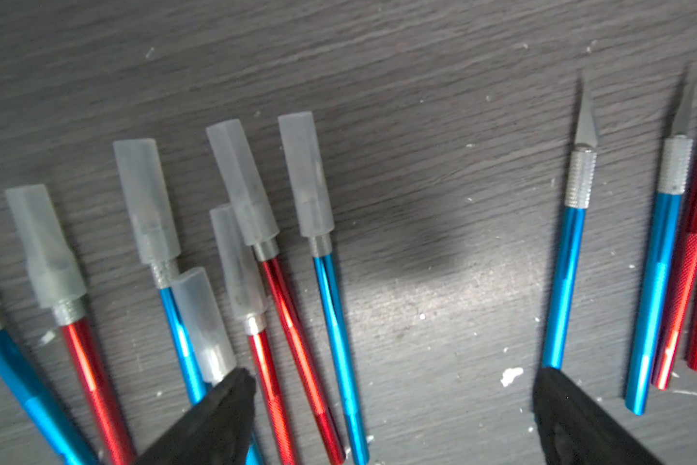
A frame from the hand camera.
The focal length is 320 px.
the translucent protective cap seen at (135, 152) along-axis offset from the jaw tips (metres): 0.041
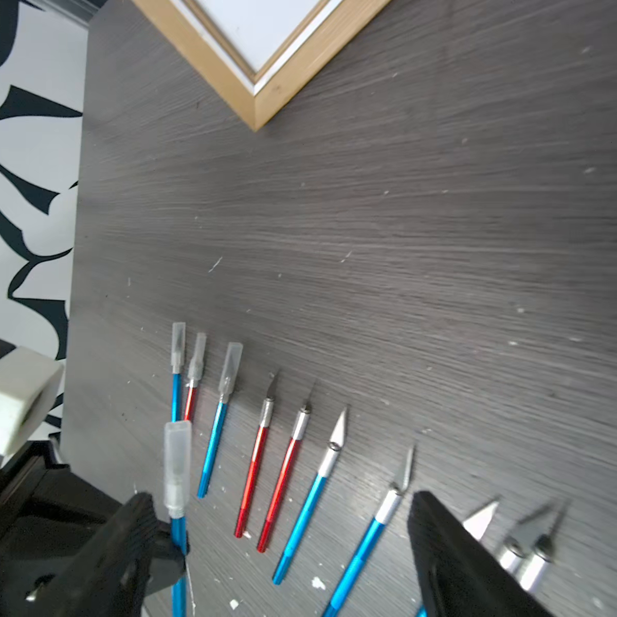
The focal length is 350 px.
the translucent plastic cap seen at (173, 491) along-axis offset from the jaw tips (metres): 0.049
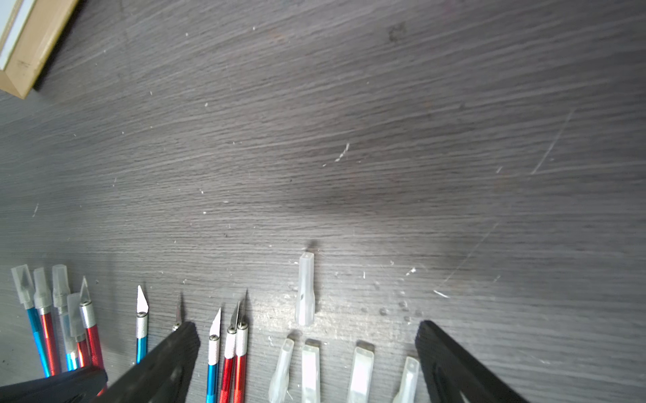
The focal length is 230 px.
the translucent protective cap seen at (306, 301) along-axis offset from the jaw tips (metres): 0.037
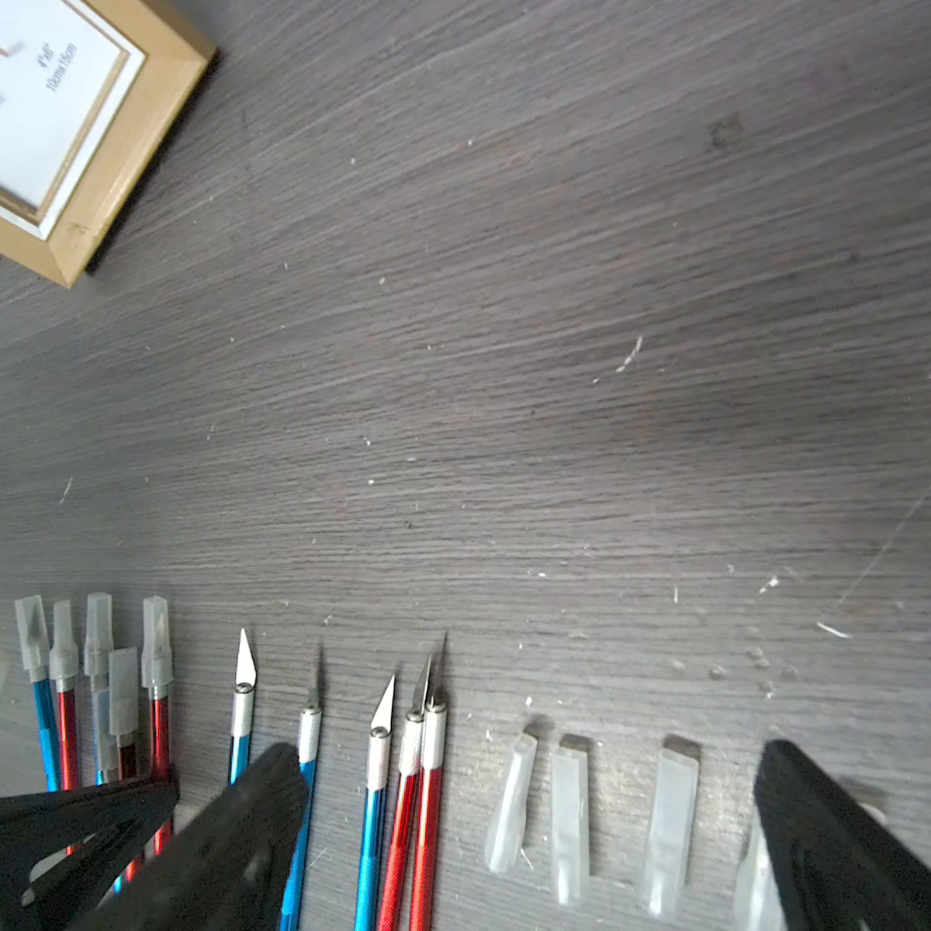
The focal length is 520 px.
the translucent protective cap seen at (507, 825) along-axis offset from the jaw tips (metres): 0.045
